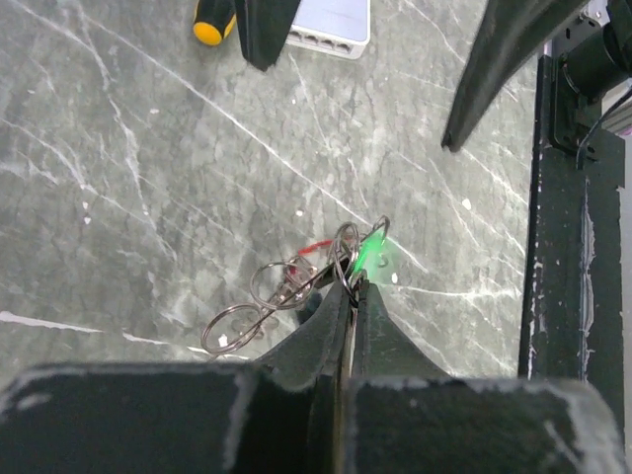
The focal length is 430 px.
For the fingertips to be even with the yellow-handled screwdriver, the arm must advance two hundred fifty-five millimetres.
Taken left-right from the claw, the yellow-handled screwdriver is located one hundred eighteen millimetres left.
